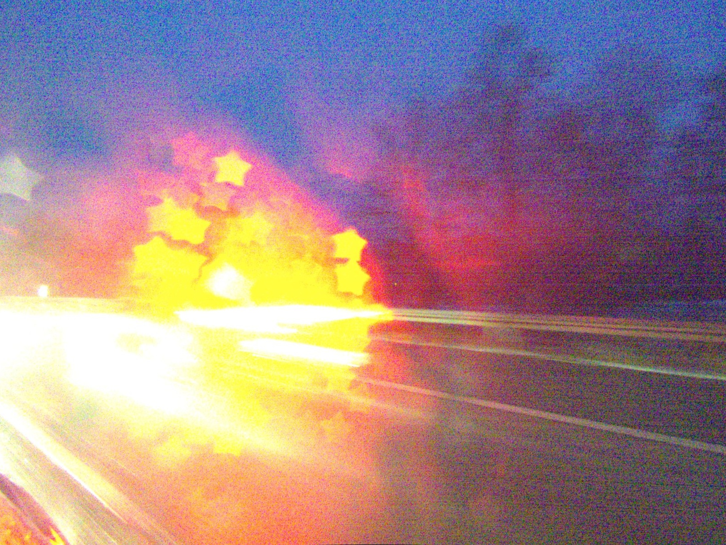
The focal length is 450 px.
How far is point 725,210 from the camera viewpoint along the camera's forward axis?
34957 millimetres

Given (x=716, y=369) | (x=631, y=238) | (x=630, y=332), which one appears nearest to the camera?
(x=716, y=369)

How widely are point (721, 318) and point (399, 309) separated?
603 centimetres

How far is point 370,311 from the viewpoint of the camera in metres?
3.68

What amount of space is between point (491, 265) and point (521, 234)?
3471 mm

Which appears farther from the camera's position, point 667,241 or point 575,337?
point 667,241

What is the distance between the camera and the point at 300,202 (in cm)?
4032

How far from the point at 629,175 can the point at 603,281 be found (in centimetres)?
583

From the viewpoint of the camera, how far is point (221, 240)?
61075 millimetres

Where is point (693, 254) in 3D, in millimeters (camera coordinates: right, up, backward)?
(25214, 1334, -33791)

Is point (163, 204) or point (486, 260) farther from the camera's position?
point (163, 204)

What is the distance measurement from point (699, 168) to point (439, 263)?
64.3 feet

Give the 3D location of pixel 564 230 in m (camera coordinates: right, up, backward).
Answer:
(10.70, 2.15, -23.74)

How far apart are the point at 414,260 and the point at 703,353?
74.4ft

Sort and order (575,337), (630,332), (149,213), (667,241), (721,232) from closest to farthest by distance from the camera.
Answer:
(630,332)
(575,337)
(667,241)
(721,232)
(149,213)

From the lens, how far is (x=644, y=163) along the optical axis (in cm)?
2347

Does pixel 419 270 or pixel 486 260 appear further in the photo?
pixel 419 270

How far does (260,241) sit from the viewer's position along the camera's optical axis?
65872 mm

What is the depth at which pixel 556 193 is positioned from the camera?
1545 inches

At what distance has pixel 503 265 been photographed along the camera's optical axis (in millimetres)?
29473

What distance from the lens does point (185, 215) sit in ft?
205

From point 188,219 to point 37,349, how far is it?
56.5 metres

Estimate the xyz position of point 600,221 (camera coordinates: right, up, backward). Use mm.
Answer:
(12714, 2641, -23868)
